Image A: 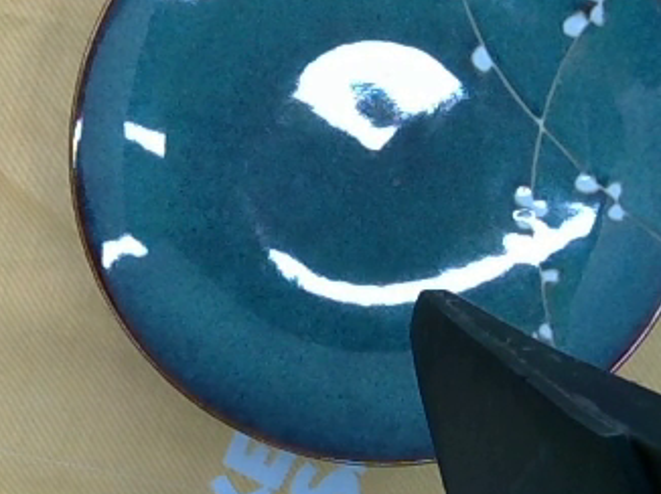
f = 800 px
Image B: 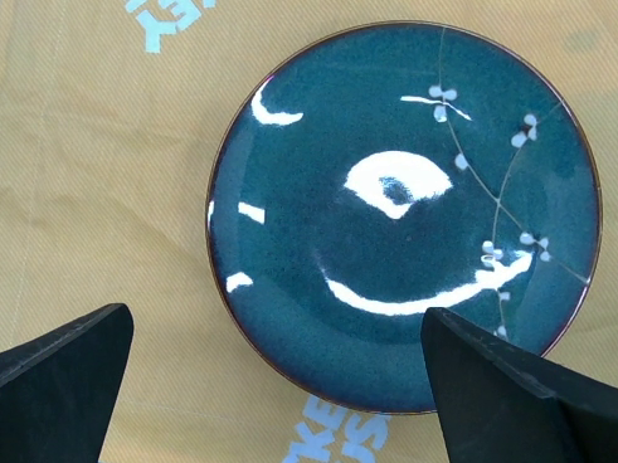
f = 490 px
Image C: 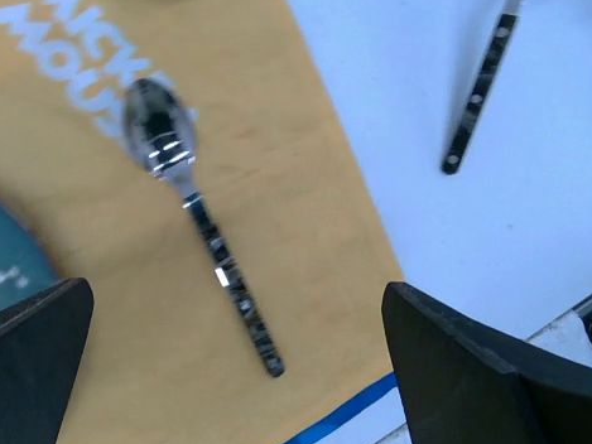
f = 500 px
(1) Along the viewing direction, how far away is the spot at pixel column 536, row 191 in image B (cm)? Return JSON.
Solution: {"value_cm": 27.8}
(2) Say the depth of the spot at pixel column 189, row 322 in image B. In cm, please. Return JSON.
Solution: {"value_cm": 29.4}
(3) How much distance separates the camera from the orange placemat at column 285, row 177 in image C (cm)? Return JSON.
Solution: {"value_cm": 34.0}
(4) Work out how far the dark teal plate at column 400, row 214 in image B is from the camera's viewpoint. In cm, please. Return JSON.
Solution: {"value_cm": 28.9}
